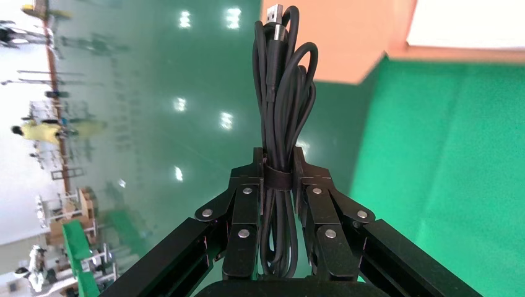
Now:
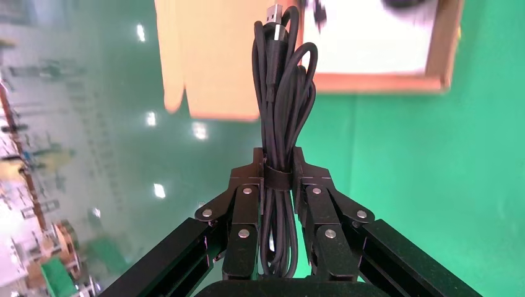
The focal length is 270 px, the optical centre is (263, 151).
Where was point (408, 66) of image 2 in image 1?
out of view
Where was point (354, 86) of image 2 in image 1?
[467, 60]
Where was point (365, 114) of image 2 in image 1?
[472, 88]
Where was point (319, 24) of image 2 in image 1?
out of view
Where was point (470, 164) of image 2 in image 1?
out of view
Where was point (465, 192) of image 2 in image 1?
out of view
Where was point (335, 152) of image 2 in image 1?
[428, 125]
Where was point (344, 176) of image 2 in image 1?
[433, 150]
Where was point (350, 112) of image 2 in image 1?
[455, 86]
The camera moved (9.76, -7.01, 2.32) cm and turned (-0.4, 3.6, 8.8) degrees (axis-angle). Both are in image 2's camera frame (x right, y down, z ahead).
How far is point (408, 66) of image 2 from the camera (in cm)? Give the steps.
Match in image 1: out of view, so can't triangulate
Estimated depth ≈ 26.5 cm
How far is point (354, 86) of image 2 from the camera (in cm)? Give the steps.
Match in image 1: (467, 60)
Lens distortion: small
Without the rotation = (467, 60) rotated by (0.4, -3.6, -8.8) degrees = (427, 34)
Shift in x = 427 − 354 = 73 px
Pixels from centre = 427 − 263 = 164 px
Depth = (focal length × move right − pixels from centre × move ahead) ÷ shift = (270 × 9.76 − 164 × 2.32) ÷ 73 = (2635.2 − 380.48) ÷ 73 = 2254.72 ÷ 73 = 30.9 cm
